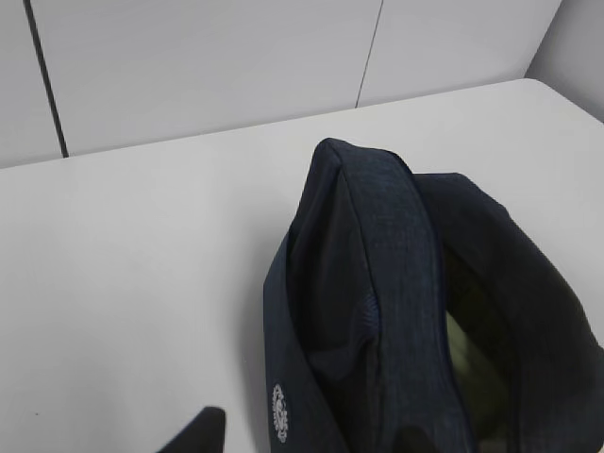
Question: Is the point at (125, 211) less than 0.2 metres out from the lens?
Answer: No

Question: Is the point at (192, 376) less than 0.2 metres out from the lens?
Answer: No

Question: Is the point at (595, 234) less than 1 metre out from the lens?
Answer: Yes

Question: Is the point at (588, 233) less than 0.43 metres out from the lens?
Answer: No

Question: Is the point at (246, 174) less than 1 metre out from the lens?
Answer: Yes

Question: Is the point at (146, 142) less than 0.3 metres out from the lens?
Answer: No

